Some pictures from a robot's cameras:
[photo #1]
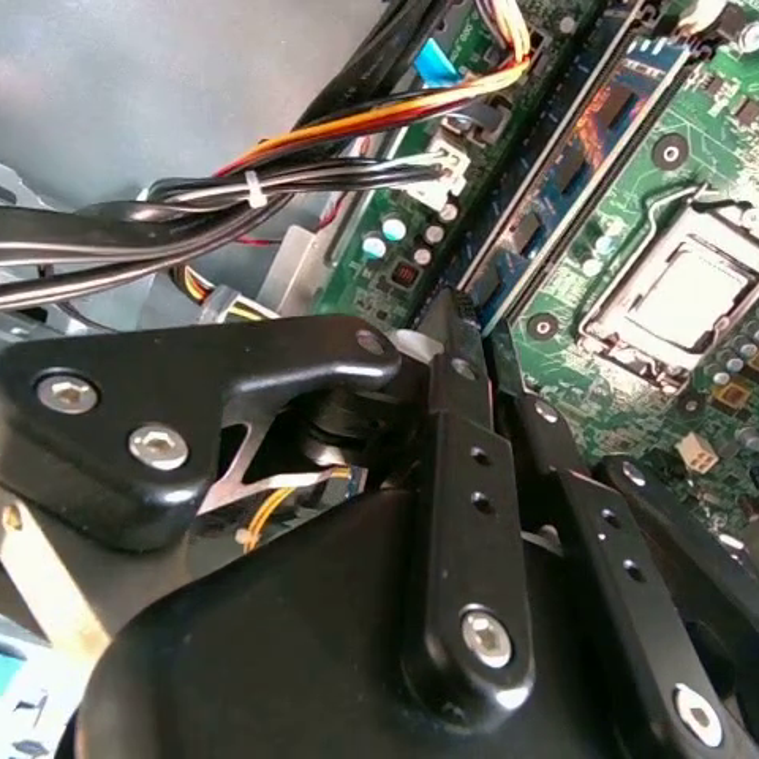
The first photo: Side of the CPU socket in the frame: right.
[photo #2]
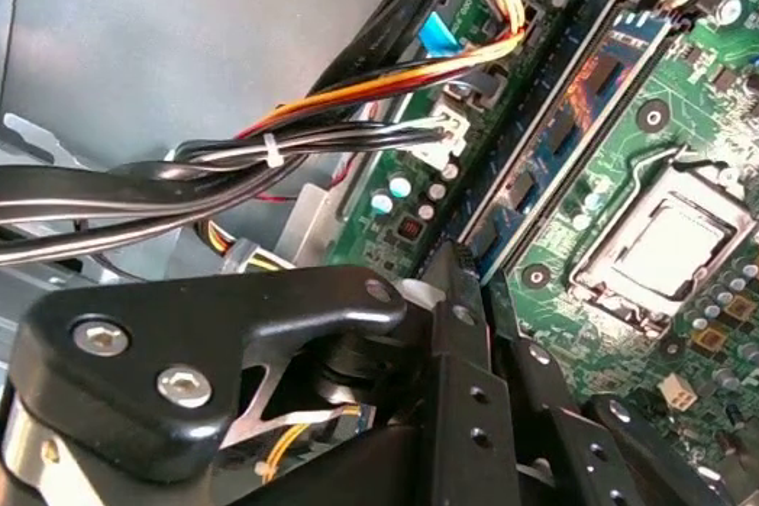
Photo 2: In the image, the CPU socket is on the right.
